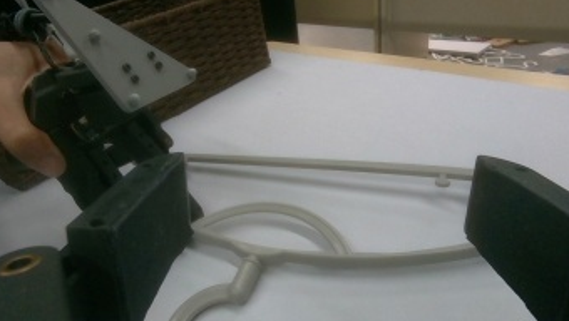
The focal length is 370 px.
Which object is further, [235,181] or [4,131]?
[235,181]

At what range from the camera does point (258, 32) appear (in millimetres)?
540

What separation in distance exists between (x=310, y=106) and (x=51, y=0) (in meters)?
0.30

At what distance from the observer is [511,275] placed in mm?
88

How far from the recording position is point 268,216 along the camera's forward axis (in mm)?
290

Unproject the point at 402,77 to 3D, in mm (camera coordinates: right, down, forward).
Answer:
(155, -109, 469)

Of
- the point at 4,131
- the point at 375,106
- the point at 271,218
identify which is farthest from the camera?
the point at 375,106

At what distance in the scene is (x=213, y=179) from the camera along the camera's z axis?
1.125 ft

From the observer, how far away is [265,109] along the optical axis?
449 millimetres

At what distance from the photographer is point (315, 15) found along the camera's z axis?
1.72m

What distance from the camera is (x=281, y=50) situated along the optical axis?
0.64m

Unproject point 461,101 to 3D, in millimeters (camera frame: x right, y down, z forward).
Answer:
(197, -66, 397)

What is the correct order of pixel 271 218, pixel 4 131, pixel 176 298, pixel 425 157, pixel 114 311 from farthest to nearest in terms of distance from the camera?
pixel 425 157, pixel 271 218, pixel 176 298, pixel 4 131, pixel 114 311

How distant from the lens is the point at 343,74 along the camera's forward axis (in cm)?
50.4

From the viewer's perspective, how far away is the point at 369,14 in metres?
1.58

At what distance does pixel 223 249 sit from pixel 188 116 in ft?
0.81

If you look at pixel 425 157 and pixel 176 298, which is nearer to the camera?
pixel 176 298

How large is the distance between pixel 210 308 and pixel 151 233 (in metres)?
0.17

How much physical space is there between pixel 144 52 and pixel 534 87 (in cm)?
40.8

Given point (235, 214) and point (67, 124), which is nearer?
point (67, 124)

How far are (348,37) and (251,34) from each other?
128.8 centimetres

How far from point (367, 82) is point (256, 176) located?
22.4cm

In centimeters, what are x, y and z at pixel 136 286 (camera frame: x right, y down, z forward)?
(-2.9, 2.5, 7.3)
